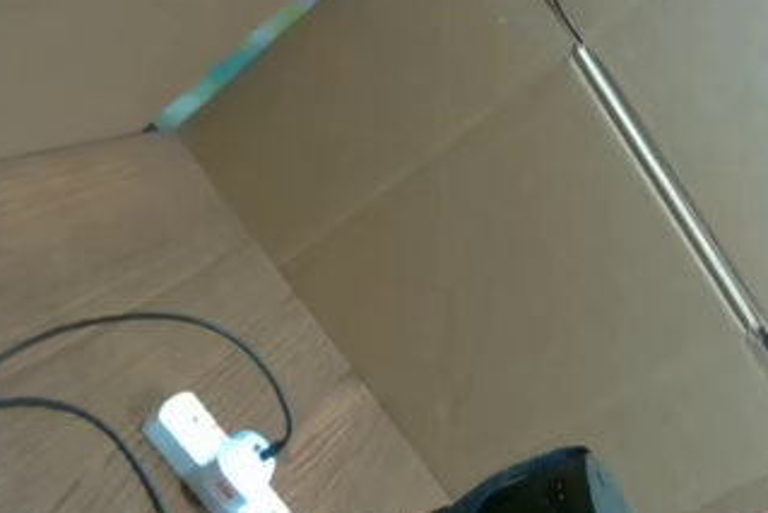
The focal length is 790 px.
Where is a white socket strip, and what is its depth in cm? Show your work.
Location: (225, 470)
Endpoints: (208, 512), (273, 458)
Size in pixels = sqrt((273 - 208)^2 + (512 - 458)^2) = 85 px
True size ≈ 7.2 cm
Distance = focal length * true size / size in pixels = 790 * 7.2 / 85 = 66.9 cm
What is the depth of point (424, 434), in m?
1.052
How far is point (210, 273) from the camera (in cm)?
88.2
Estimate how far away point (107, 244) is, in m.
0.754
